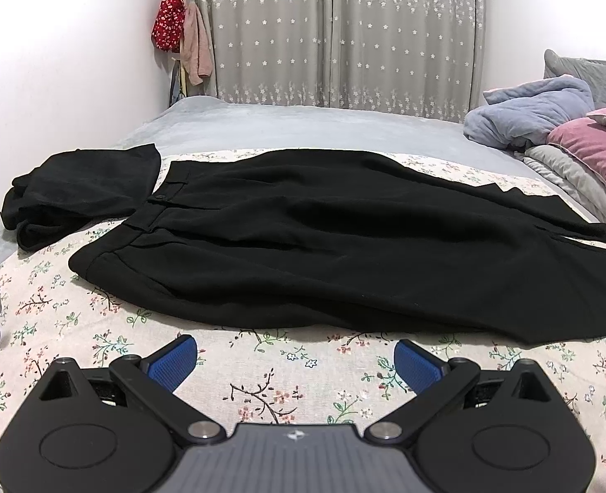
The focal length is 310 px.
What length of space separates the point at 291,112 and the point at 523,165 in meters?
0.89

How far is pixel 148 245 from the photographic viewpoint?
316 mm

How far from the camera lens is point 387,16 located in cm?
175.1

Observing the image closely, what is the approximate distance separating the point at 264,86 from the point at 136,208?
2.04 m

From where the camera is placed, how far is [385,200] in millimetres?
381

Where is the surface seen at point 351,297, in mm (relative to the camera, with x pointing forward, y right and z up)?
(238, 38, -39)

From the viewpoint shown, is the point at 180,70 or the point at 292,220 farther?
the point at 180,70

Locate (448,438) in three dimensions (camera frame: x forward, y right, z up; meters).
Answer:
(0.051, 0.032, -0.040)

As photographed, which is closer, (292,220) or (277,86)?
(292,220)

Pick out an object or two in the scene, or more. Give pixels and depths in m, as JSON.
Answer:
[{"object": "floral cloth", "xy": [264, 383], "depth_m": 0.197}]

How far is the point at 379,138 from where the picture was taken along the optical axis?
33.26 inches

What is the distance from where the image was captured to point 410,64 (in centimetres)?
195.2

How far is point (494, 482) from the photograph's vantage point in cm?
3.6

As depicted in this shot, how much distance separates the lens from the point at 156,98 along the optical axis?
1890mm

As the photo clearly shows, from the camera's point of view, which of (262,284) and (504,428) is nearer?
(504,428)

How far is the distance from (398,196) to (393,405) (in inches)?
13.04

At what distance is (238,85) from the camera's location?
2089 mm

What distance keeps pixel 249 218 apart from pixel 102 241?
183 mm
